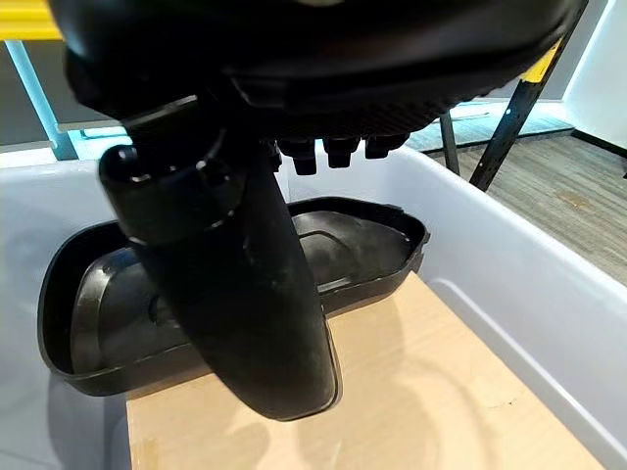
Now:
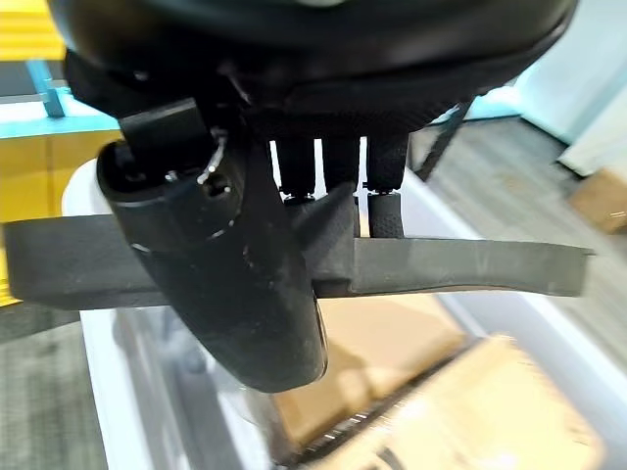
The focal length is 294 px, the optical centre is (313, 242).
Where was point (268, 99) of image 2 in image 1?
on the gripper
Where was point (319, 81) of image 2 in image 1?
on the gripper
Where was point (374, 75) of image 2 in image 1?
on the gripper
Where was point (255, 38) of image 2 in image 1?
on the gripper
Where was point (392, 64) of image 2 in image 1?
on the gripper
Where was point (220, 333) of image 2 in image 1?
on the gripper
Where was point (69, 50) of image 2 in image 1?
on the gripper
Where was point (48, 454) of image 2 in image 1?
out of view
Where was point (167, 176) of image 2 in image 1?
on the gripper
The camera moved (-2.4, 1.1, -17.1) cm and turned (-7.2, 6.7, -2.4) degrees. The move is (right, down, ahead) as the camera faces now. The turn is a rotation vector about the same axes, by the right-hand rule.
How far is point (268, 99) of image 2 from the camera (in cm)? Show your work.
In image 1: it moves with the camera, so can't triangulate
Depth ≈ 5.5 cm
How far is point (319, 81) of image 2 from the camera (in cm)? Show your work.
In image 1: it moves with the camera, so can't triangulate
Depth ≈ 5.3 cm
